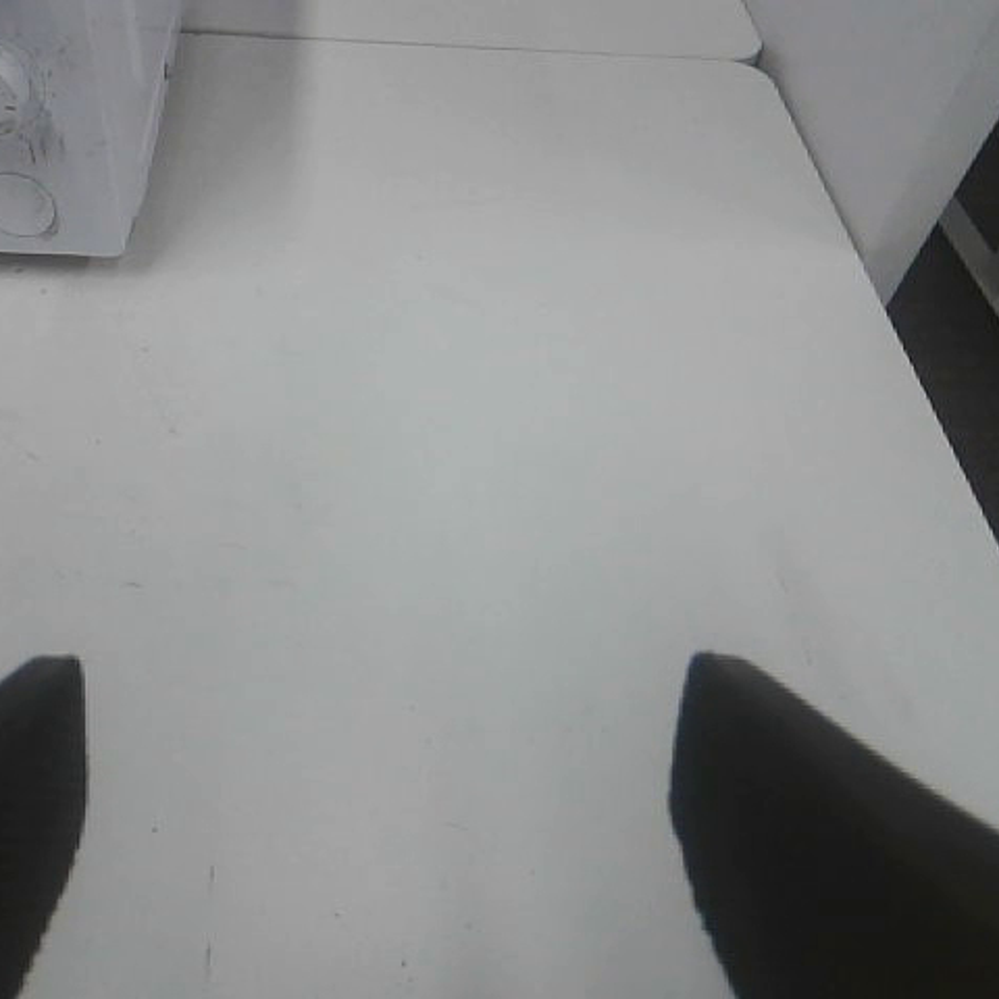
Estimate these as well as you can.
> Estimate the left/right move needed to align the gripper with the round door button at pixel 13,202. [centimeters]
16.2 cm to the left
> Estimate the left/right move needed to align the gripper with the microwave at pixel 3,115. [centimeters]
14.8 cm to the left
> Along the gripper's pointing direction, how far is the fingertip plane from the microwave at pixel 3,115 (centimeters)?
About 35.2 cm
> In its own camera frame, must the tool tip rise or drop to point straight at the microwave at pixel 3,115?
Up
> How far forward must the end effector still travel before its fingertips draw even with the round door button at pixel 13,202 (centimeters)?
About 39.3 cm
